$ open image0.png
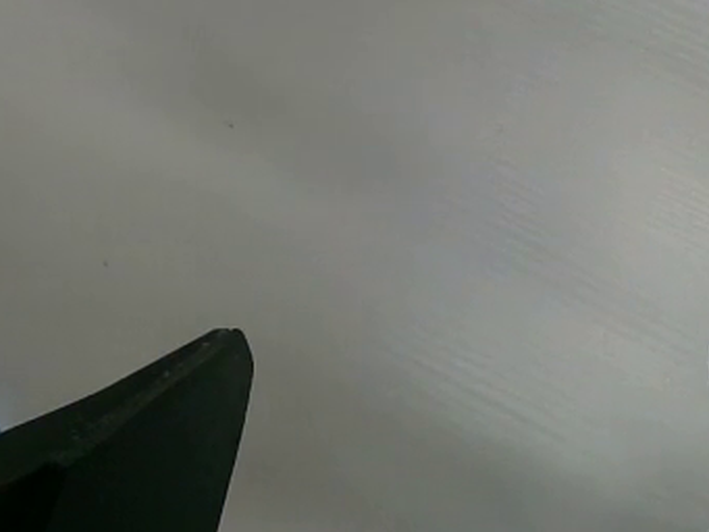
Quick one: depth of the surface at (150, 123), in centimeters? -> 37.1 cm.
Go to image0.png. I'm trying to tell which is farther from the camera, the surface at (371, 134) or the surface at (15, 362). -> The surface at (15, 362).
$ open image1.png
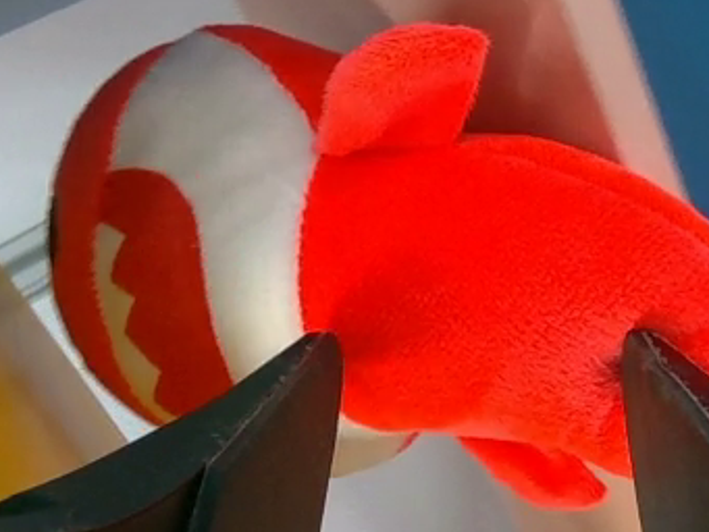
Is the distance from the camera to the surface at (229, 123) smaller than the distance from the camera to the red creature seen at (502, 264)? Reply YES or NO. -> NO.
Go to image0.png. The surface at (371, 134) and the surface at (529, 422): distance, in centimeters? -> 14.6 cm.
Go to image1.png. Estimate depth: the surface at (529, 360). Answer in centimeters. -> 14.2 cm.
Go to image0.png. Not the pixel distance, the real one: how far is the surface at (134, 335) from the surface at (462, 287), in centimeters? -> 15.4 cm.
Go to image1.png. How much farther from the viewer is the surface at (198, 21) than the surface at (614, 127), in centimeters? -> 18.4 cm.
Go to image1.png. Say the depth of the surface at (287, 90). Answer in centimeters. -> 16.5 cm.
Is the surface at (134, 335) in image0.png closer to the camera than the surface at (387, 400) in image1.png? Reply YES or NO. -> NO.
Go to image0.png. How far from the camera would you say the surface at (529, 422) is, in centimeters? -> 36.1 cm.
